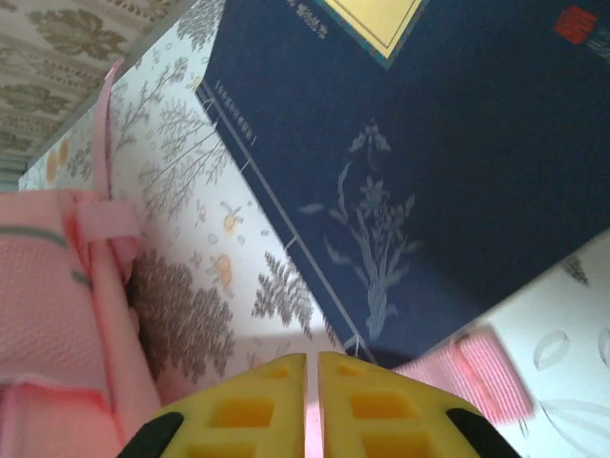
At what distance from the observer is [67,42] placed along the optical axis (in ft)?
1.066

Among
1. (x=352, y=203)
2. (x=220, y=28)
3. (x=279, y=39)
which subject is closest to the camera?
(x=352, y=203)

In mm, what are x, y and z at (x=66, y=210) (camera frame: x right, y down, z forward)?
(-154, -12, 235)

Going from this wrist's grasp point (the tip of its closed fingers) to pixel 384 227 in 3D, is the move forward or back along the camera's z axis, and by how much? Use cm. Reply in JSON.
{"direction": "forward", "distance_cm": 3.3}

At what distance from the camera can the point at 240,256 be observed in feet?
0.655

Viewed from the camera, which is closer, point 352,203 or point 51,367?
point 352,203

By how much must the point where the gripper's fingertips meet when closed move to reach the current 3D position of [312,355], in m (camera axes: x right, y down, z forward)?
(0.001, 0.021, 0.072)

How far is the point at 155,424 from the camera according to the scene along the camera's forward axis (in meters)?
0.060

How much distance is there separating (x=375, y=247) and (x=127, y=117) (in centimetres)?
25.7

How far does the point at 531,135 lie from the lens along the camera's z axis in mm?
89

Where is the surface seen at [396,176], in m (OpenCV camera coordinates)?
(0.029, -0.017, 0.121)

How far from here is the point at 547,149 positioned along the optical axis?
8.7 cm

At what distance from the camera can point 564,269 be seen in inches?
4.20

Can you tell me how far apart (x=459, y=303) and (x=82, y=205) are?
0.235 meters

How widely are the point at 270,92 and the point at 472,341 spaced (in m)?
0.128

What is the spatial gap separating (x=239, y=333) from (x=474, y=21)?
0.556 feet

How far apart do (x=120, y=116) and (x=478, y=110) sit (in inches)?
11.65

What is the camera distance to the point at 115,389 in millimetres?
188

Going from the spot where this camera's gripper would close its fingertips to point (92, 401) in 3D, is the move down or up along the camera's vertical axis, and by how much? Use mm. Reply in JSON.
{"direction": "down", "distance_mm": 48}

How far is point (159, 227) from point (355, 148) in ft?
0.573

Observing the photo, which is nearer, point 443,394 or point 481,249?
point 443,394

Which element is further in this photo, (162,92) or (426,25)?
(162,92)

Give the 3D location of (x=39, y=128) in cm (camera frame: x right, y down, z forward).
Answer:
(-34.2, -12.8, 46.9)

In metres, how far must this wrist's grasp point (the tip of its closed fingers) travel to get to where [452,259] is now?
0.052

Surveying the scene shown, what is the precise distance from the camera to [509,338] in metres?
0.115

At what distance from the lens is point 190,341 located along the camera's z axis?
0.747 ft

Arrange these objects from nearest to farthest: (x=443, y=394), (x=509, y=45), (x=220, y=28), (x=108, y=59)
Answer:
(x=443, y=394) → (x=509, y=45) → (x=220, y=28) → (x=108, y=59)
